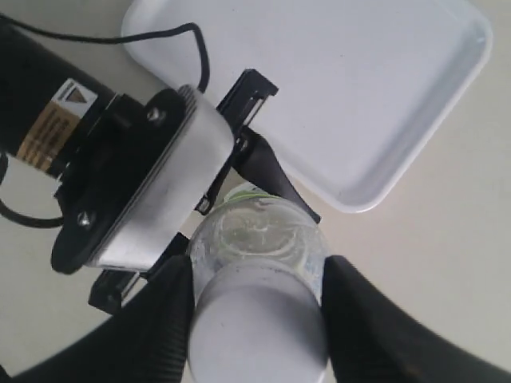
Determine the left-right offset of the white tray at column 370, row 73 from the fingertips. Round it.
right 0.10 meters
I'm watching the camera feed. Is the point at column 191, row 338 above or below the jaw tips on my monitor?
below
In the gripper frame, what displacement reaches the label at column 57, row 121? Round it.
left 0.09 meters, up 0.03 meters, forward 0.08 meters
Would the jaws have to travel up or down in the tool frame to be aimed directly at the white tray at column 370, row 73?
up
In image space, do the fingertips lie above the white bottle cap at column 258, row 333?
yes
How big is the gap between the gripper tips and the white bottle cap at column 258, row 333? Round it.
0.03 meters
